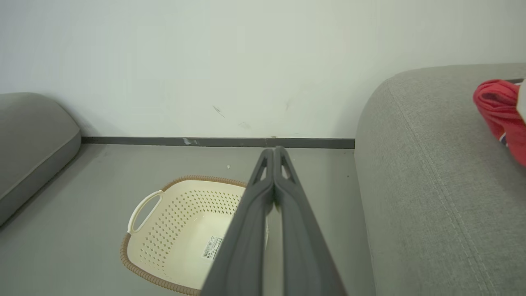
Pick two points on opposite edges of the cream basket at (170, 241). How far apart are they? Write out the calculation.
Real size: about 23.9 cm
Edge pixels: (153, 283), (199, 176)
Size in the image = sqrt((199 - 153)^2 + (283 - 176)^2) = 116 px
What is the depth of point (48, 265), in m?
0.562
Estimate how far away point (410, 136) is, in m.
0.274
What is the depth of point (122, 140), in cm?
97.5
